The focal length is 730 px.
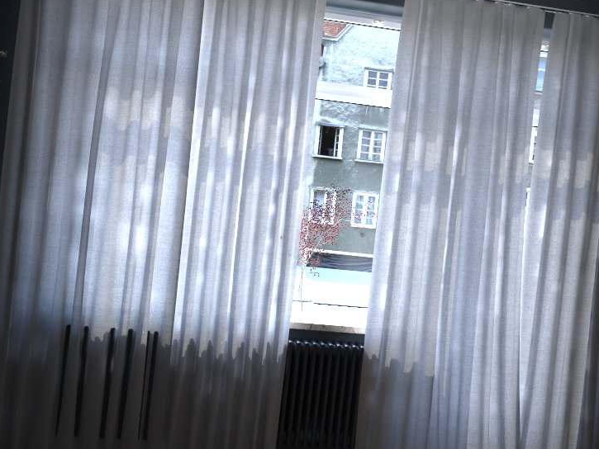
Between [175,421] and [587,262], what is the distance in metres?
2.51

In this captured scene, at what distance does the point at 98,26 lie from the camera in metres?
3.85

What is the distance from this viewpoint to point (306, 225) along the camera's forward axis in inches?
175

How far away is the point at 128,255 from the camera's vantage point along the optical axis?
12.8 ft

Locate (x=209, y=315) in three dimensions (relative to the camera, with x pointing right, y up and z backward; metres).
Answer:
(-0.49, -0.49, -3.98)

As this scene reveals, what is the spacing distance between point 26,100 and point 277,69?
4.34 feet

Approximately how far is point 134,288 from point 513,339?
2.16 meters

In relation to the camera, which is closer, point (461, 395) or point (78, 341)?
point (78, 341)

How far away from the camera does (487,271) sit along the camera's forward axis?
4198 mm

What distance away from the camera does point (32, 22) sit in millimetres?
3748

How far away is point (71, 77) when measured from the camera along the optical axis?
384cm

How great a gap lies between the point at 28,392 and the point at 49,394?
128 millimetres

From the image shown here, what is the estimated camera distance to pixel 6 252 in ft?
12.5

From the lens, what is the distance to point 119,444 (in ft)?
13.1

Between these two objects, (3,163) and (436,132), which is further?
(436,132)

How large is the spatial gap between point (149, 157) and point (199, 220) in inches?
17.4

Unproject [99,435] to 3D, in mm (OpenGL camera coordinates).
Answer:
(-1079, -1138, -3975)

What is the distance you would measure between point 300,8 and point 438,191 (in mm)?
1282

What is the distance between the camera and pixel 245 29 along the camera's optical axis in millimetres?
3940

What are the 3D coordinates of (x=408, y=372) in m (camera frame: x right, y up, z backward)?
(0.61, -0.83, -4.15)
